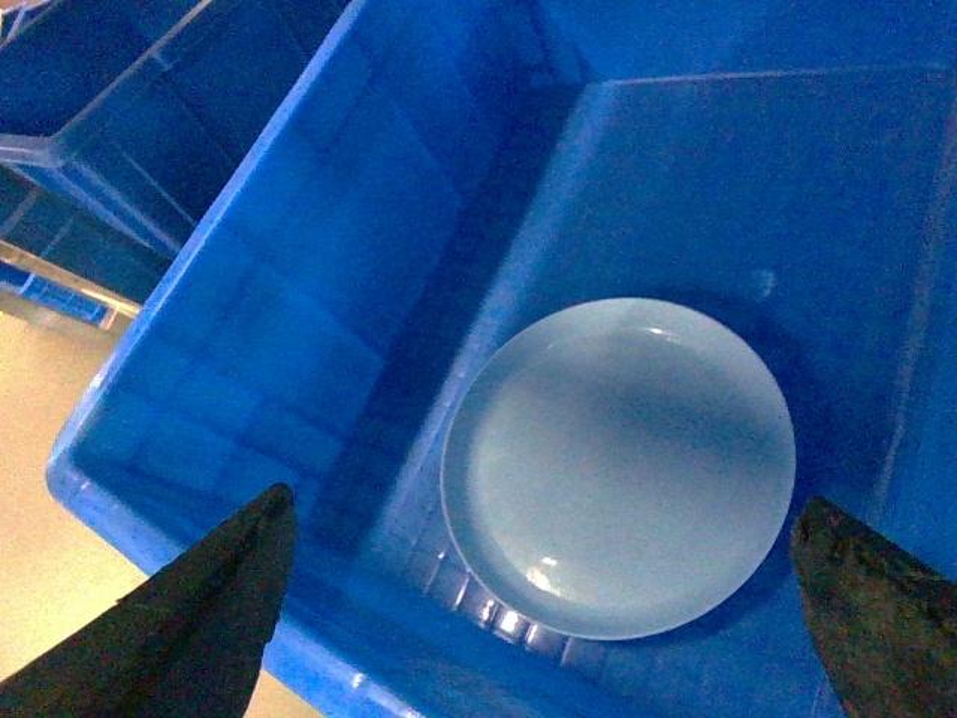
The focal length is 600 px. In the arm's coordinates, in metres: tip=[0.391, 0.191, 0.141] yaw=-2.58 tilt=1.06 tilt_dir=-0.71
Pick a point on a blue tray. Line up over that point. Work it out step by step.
Blue tray: at (673, 195)
Where the gripper would land: (732, 611)
Offset right in the picture ≈ -0.001 m
Offset up in the picture ≈ 0.267 m
Picture right, in the arm's axes = (cos(yaw), sin(yaw)) = (cos(-2.58), sin(-2.58)) = (-0.846, -0.533)
Picture up, in the arm's axes = (-sin(yaw), cos(yaw)) = (0.533, -0.846)
Move = offset right × picture right + offset up × picture up = -0.001 × (-0.846, -0.533) + 0.267 × (0.533, -0.846) = (0.143, -0.225) m
Target = tip + move = (0.391, 0.191) + (0.143, -0.225) = (0.534, -0.034) m
Length of the move = √(0.143² + (-0.225)²) = 0.267 m
Lined up before moving (within 0.02 m)? 0.267 ≥ 0.02, so no
